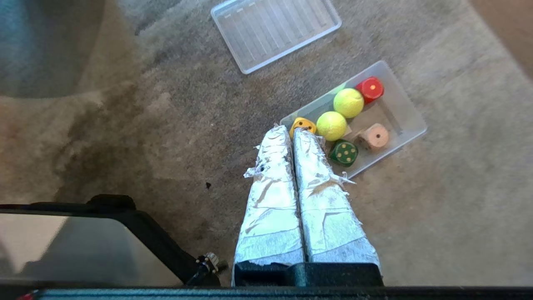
**Question:** Ignore everything else; how wide is the dark green die? A rough figure will do.
**Answer:** 53 millimetres.

**Question:** Camera-to-dark green die range? A rough figure will do.
**Answer:** 581 millimetres.

